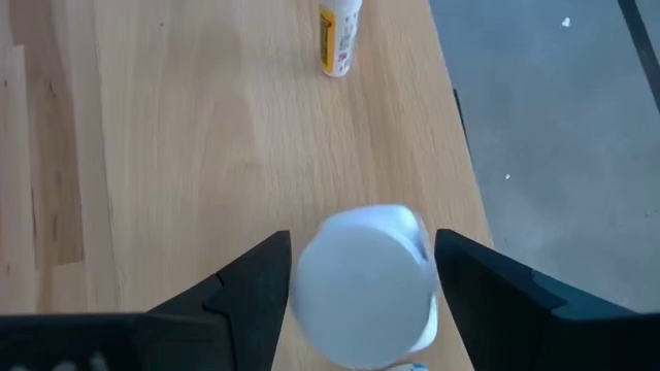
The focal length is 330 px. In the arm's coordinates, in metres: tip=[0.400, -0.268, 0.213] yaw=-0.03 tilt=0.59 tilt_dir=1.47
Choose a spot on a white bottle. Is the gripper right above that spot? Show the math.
White bottle: at (335, 20)
Spot straight below the gripper: (368, 241)
Offset right in the picture: about -0.011 m
Offset up in the picture: about 0.092 m
Picture right, in the arm's axes = (cos(yaw), sin(yaw)) = (cos(-0.03), sin(-0.03)) = (1.000, -0.030)
Picture up, in the arm's axes = (-sin(yaw), cos(yaw)) = (0.030, 1.000)
Move = offset right * picture right + offset up * picture up = -0.011 * (1.000, -0.030) + 0.092 * (0.030, 1.000) = (-0.008, 0.092) m
Goal = tip + move = (0.400, -0.268) + (-0.008, 0.092) = (0.392, -0.176) m
Length of the move = sqrt((-0.008)^2 + 0.092^2) = 0.092 m
Lined up (within 0.02 m)? 0.092 >= 0.02, so no
